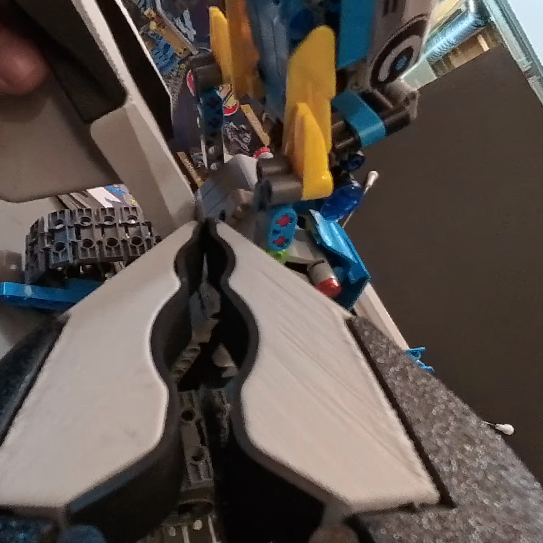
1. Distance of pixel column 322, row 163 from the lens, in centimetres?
12.5 centimetres.
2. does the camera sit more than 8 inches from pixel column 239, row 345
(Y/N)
N.
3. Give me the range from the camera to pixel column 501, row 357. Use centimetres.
55.2 centimetres.
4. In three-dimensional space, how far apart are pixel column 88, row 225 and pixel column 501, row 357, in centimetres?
47.0 centimetres.
